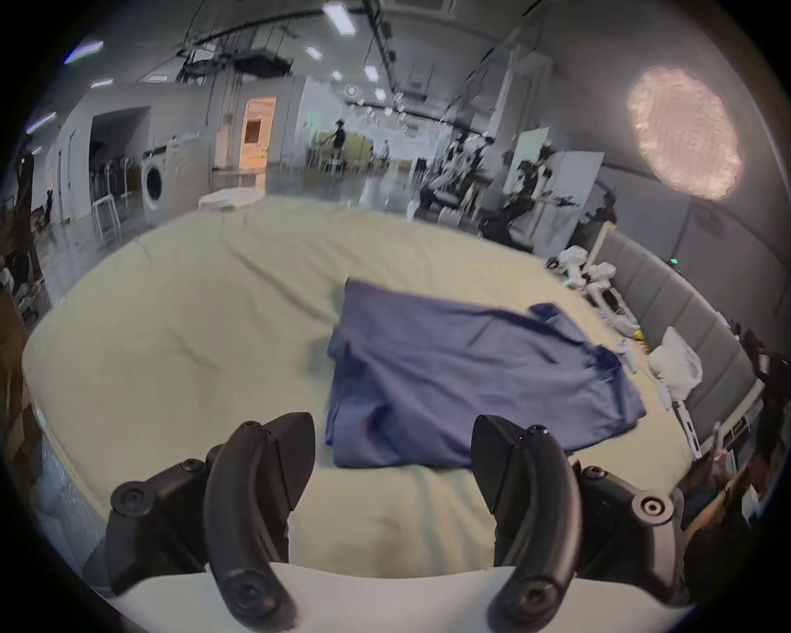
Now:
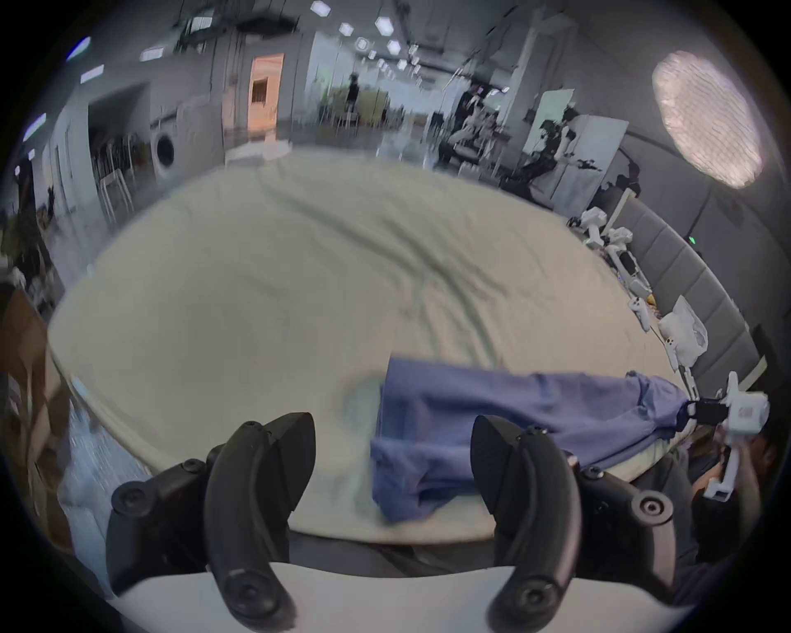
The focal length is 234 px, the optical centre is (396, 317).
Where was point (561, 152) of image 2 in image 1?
[539, 192]
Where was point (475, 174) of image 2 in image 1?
[455, 219]
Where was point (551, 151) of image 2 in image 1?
[528, 192]
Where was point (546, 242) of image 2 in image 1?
[521, 289]
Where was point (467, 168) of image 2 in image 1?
[447, 213]
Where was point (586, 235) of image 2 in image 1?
[565, 275]
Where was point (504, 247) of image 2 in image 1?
[472, 301]
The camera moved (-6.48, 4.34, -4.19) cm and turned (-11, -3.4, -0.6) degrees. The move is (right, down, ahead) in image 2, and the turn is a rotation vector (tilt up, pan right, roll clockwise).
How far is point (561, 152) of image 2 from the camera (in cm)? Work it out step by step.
Match in image 1: (539, 192)
Lens distortion: too large to triangulate
Estimated depth ≈ 167.5 cm
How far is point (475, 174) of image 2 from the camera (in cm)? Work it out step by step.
Match in image 1: (455, 219)
Lens distortion: too large to triangulate
Estimated depth ≈ 291.7 cm
